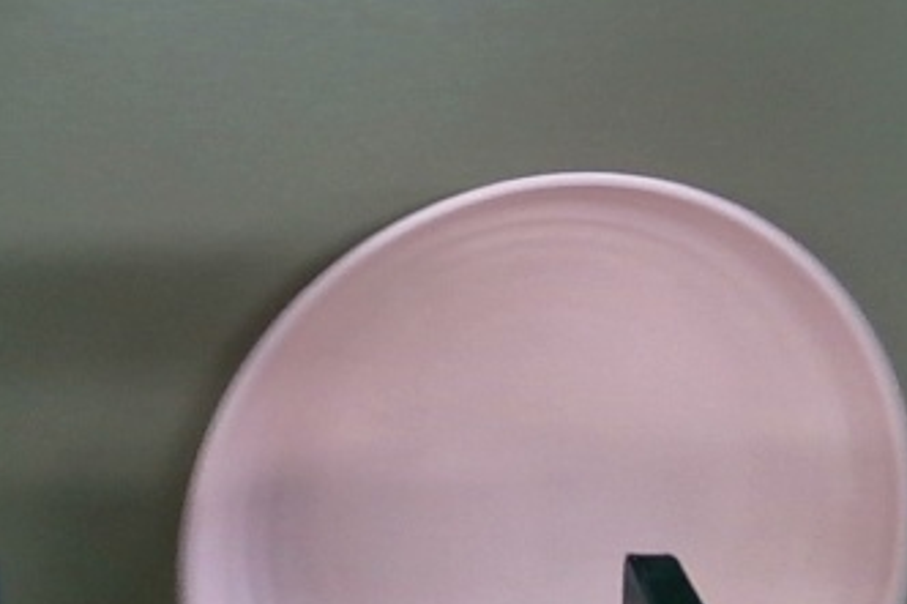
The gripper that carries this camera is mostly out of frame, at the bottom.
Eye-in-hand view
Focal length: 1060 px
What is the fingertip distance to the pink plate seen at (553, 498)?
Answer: Distance from the fingertips to the pink plate: 14.6 centimeters.
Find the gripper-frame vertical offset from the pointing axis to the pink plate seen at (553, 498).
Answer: Move the gripper 3.9 centimeters down.
